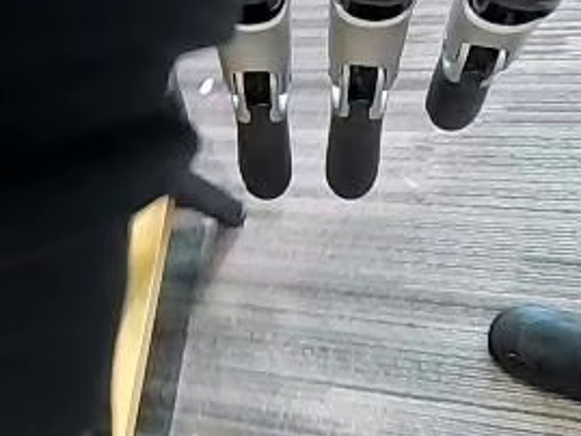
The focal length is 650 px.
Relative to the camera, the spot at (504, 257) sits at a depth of 55.3 centimeters.
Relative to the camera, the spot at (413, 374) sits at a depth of 56.1 centimeters.
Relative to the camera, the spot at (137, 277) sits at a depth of 56.1 centimeters.
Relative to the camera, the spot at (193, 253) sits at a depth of 66.0 centimeters.
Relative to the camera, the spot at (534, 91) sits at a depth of 57.3 centimeters.
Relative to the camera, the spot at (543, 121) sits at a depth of 56.5 centimeters.
